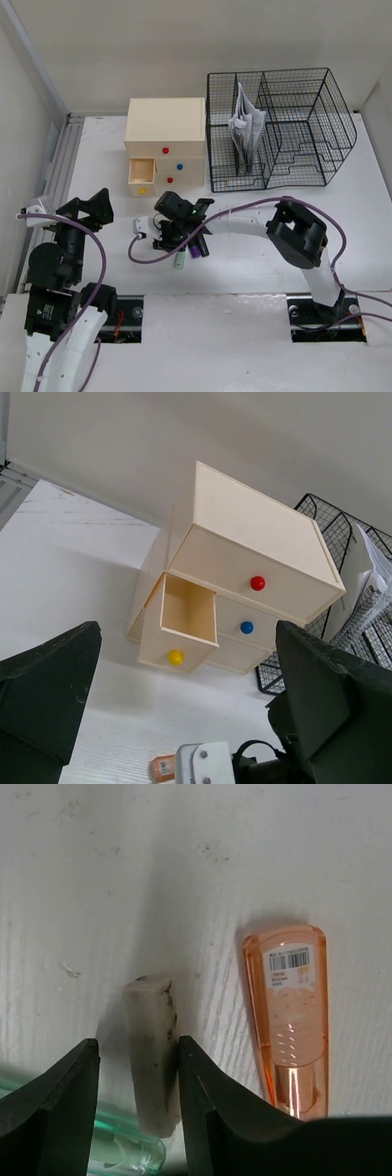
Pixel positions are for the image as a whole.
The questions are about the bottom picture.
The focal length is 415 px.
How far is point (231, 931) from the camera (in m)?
0.14
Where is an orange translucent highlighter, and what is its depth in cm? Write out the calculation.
Pixel: (288, 1021)
Edge pixels: (253, 1023), (327, 1020)
Size in pixels = sqrt((327 - 253)^2 + (1023 - 1020)^2) = 74 px
True size: about 2.5 cm
Depth = focal length * true size / size in pixels = 415 * 2.5 / 74 = 14.0 cm
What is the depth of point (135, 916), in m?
0.14
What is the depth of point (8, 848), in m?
0.14
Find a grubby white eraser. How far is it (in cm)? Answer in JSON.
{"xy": [153, 1053], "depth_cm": 13.5}
